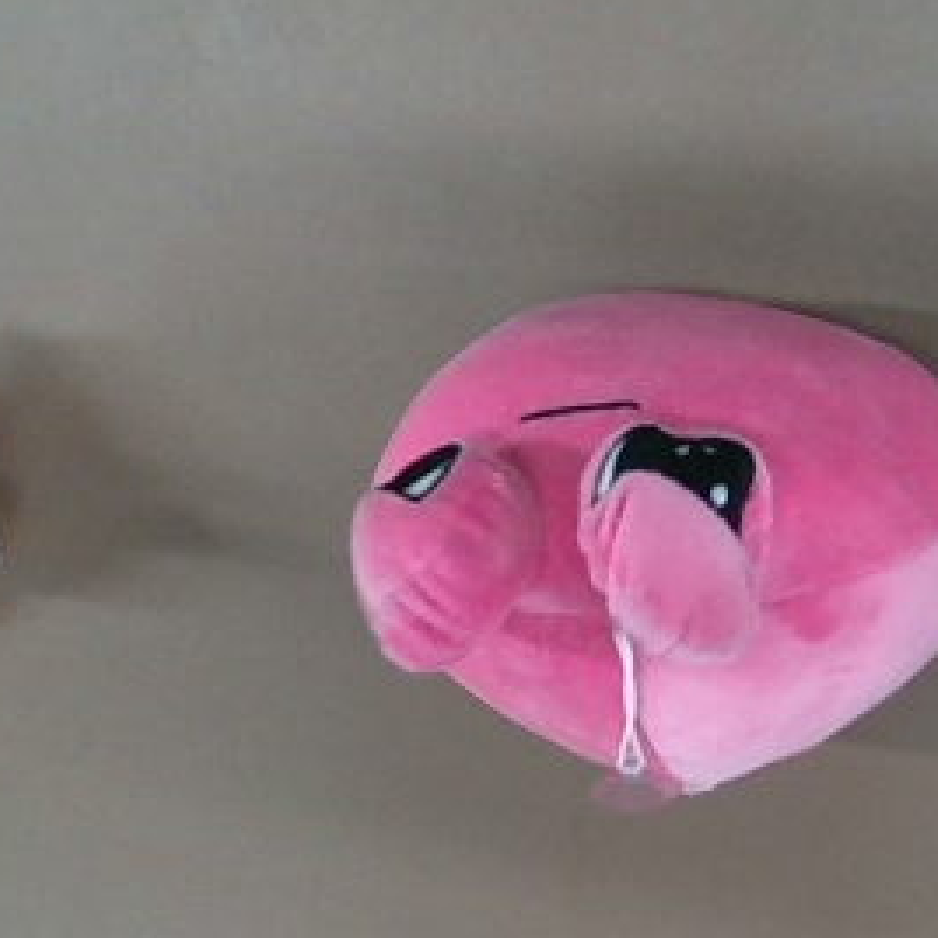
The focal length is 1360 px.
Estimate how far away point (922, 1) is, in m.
0.411
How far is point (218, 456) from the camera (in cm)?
55.7
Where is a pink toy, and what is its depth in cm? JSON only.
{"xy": [684, 523], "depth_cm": 29.1}
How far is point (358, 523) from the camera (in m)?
0.324
